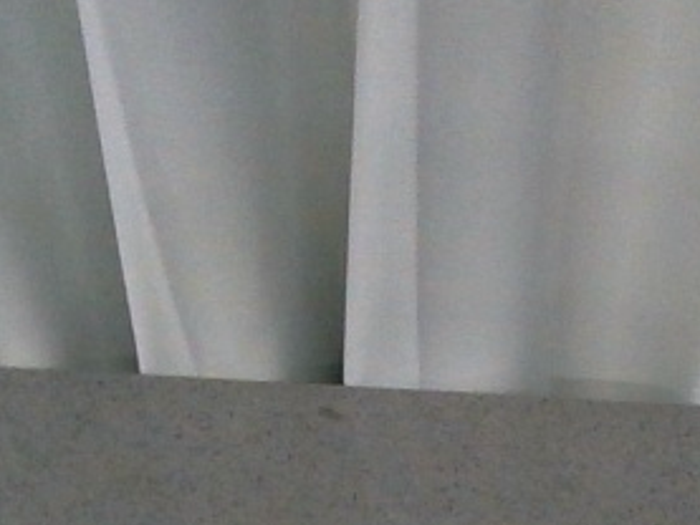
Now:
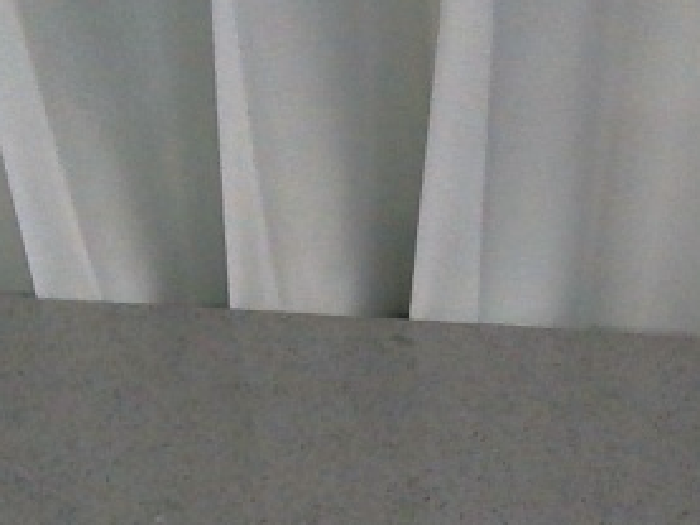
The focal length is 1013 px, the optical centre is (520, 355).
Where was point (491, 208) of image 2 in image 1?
[427, 268]
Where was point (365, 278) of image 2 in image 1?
[292, 340]
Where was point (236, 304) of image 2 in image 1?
[146, 369]
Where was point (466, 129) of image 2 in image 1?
[393, 183]
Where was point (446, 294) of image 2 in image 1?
[381, 358]
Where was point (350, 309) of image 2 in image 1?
[275, 374]
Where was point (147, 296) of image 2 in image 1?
[47, 361]
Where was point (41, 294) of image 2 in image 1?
out of view
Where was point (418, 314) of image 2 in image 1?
[352, 379]
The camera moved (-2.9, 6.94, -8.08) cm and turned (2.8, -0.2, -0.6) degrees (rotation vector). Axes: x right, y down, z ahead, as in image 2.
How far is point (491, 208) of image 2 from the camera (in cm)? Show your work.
In image 1: (427, 268)
Lens distortion: small
Corrected for the turn = (427, 268) rotated by (-2.8, 0.2, 0.6) degrees = (431, 317)
Parallax in y = 317 - 208 = 109 px
Pixels from centre = 317 - 355 = -38 px
Depth = (focal length · move down - pixels from centre · move ahead) / parallax = (1013 · 6.94 - (-38) · (-8.08)) / 109 = (7030.22 - 307.04) / 109 = 6723.18 / 109 = 61.7 cm
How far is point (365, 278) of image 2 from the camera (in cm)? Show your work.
In image 1: (292, 340)
Lens distortion: small
Corrected for the turn = (292, 340) rotated by (-2.8, 0.2, 0.6) degrees = (296, 387)
Parallax in y = 387 - 278 = 109 px
Pixels from centre = 387 - 355 = 32 px
Depth = (focal length · move down - pixels from centre · move ahead) / parallax = (1013 · 6.94 - 32 · (-8.08)) / 109 = (7030.22 - (-258.56)) / 109 = 7288.78 / 109 = 66.9 cm
